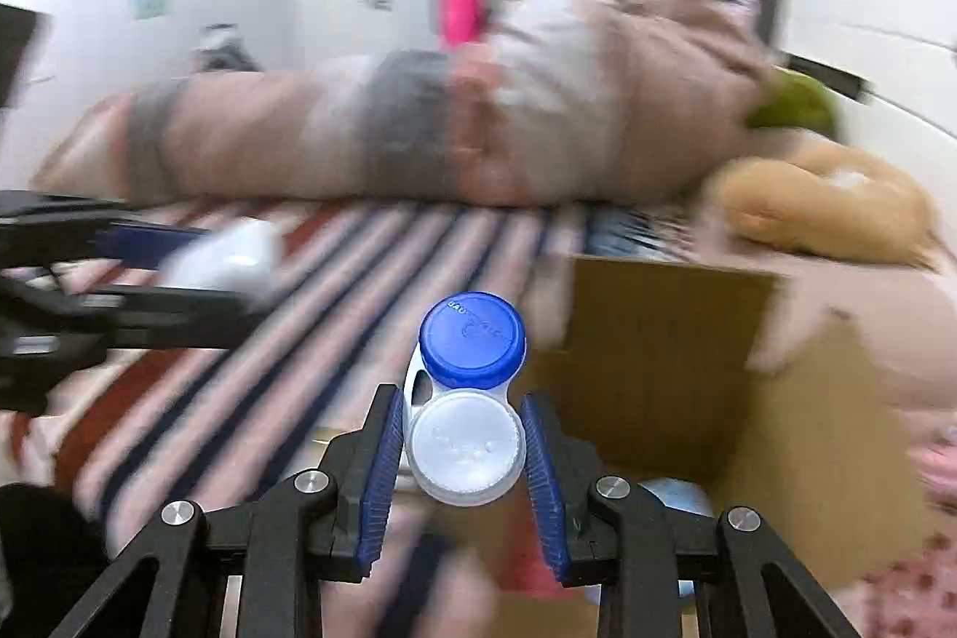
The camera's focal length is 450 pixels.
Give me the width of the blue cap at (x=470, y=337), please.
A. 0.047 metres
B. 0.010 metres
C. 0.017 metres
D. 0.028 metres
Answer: D
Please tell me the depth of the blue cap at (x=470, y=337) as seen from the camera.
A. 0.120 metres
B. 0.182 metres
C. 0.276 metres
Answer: A
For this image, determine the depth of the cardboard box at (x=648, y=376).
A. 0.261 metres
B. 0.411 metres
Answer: A
